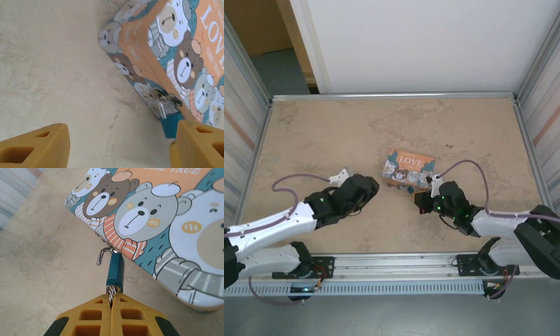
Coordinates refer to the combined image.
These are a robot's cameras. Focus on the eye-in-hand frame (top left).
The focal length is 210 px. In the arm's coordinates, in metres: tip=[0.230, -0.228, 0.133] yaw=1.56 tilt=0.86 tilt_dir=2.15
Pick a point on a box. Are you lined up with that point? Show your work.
Box: at (187, 34)
Spot straight below the gripper: (27, 94)
Error right in the picture ≈ 0.123 m
Error up in the picture ≈ 0.052 m
Picture right, in the arm's axes = (cos(yaw), sin(yaw)) = (cos(1.56), sin(1.56)) = (0.011, 1.000)
Picture up, in the arm's axes = (-sin(yaw), cos(yaw)) = (-1.000, 0.011)
Move = error right · picture right + error up · picture up = 0.123 · (0.011, 1.000) + 0.052 · (-1.000, 0.011) = (-0.051, 0.124) m
Target = tip + move = (0.230, -0.228) + (-0.051, 0.124) = (0.179, -0.104) m
Distance to move = √((-0.051)² + 0.124²) = 0.134 m
Lined up (within 0.02 m)? 0.134 ≥ 0.02, so no
